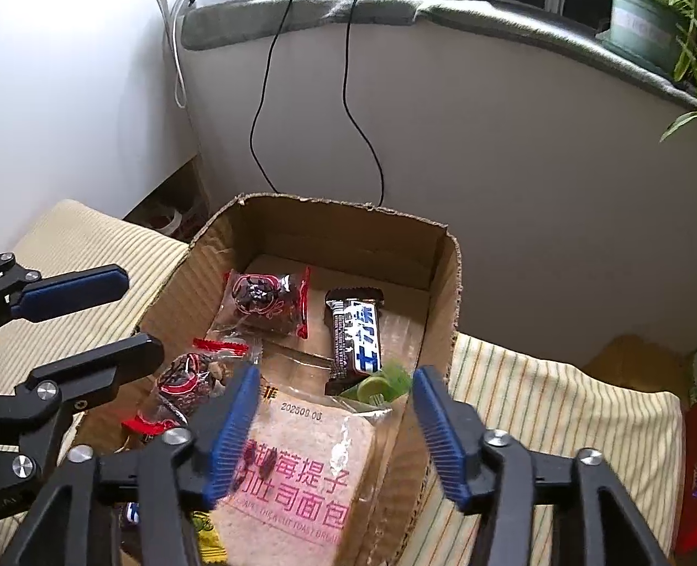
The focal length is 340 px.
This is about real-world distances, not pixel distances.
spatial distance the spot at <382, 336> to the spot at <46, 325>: 33.1 centimeters
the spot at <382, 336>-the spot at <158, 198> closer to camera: the spot at <382, 336>
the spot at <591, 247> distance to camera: 42.8 centimeters
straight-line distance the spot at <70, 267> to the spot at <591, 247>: 70.4 centimeters
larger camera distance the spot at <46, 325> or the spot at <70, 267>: the spot at <70, 267>
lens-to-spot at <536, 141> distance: 36.4 centimeters
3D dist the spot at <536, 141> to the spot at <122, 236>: 51.2 centimeters
